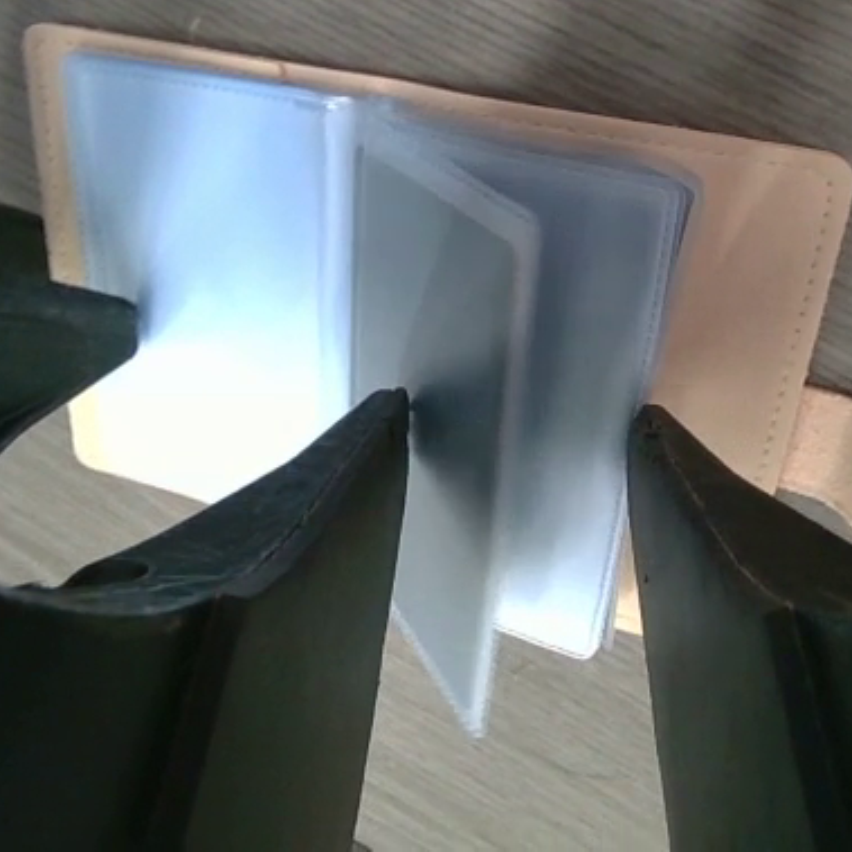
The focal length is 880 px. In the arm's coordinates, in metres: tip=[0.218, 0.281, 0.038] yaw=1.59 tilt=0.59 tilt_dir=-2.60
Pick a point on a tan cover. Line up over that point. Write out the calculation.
Tan cover: pixel (774, 201)
Where the gripper would land: (513, 417)
Offset right in the picture ≈ 0.038 m
Offset up in the picture ≈ 0.036 m
Picture right, in the arm's axes = (cos(yaw), sin(yaw)) = (cos(1.59), sin(1.59)) = (-0.019, 1.000)
Picture up, in the arm's axes = (-sin(yaw), cos(yaw)) = (-1.000, -0.019)
Move = offset right × picture right + offset up × picture up = 0.038 × (-0.019, 1.000) + 0.036 × (-1.000, -0.019) = (-0.037, 0.037) m
Goal = tip + move = (0.218, 0.281) + (-0.037, 0.037) = (0.181, 0.318) m
Length of the move = √((-0.037)² + 0.037²) = 0.052 m
Already lined up (within 0.02 m)? 0.052 ≥ 0.02, so no
